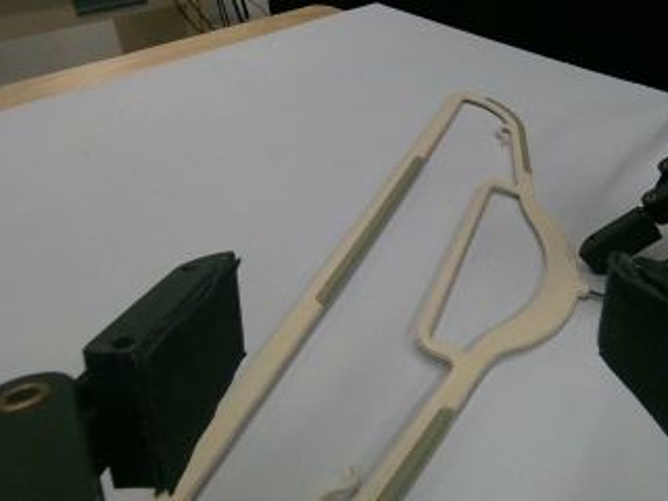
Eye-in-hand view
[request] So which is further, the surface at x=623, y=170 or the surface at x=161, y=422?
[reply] the surface at x=623, y=170
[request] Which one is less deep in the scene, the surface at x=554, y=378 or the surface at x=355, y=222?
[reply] the surface at x=554, y=378
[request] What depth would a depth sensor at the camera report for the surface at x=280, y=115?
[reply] 37.2 cm
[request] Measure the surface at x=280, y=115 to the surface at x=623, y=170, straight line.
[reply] 27.0 cm
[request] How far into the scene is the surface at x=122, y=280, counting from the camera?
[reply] 24.1 cm
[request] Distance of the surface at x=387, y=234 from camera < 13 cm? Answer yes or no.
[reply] no
